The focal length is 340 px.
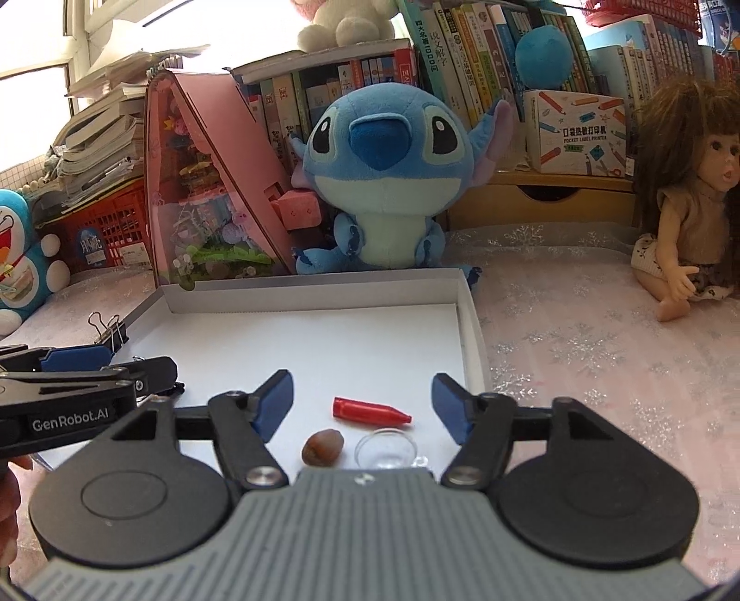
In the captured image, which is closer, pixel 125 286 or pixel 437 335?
pixel 437 335

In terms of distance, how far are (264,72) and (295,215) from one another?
0.657ft

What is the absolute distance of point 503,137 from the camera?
301mm

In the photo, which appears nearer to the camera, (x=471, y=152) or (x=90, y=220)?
(x=471, y=152)

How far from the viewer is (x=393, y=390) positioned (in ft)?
0.688

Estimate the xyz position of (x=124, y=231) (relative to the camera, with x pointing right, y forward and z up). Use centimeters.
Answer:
(-37.0, 42.9, 9.6)

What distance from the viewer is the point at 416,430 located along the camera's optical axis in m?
0.180

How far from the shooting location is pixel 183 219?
323mm

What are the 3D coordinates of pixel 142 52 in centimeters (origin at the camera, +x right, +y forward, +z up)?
(-32.1, 32.4, 34.9)

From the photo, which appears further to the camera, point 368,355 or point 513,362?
point 368,355

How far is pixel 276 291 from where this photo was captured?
30.1 centimetres

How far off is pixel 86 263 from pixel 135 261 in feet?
0.522

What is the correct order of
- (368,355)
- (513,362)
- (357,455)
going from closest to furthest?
(357,455) → (513,362) → (368,355)

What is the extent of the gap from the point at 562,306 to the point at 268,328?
253mm

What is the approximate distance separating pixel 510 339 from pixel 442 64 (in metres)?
0.332

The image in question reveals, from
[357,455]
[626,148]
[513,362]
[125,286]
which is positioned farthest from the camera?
[125,286]

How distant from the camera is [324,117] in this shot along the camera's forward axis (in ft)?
0.886

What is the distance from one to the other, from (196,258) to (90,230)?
1.041 feet

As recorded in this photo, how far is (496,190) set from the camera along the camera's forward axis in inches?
13.58

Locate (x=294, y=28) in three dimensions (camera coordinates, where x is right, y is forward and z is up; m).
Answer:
(-0.116, 0.430, 0.433)

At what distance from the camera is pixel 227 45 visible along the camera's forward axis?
1.436 feet

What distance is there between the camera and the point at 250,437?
70 millimetres

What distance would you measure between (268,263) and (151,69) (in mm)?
334
